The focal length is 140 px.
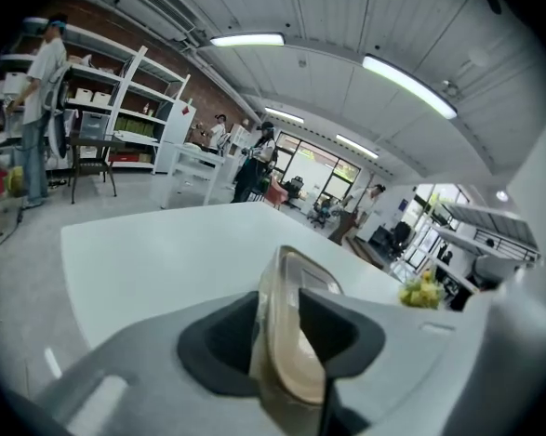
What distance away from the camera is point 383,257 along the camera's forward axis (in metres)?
3.534

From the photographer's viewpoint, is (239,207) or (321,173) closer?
(239,207)

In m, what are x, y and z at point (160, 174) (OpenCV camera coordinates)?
(-2.212, -0.883, 2.280)

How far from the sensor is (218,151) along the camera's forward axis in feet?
10.065

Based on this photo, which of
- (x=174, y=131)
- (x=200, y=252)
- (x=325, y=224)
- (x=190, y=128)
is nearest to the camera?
(x=200, y=252)

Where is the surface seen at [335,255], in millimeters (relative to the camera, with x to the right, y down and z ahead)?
(208, 124, 437)

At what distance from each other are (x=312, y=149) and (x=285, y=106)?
5.779ft

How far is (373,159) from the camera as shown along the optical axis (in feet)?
12.233

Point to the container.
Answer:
[290, 358]

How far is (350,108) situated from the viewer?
7.356ft

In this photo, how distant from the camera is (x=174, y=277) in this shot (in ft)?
0.463

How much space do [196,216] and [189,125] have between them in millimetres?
3166

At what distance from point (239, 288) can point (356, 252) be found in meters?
3.896

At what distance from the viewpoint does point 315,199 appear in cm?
453.7

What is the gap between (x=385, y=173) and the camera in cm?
407.7

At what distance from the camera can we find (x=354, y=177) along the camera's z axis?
4.420 meters

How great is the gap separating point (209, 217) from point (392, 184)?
580.5 centimetres

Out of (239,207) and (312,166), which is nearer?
(239,207)
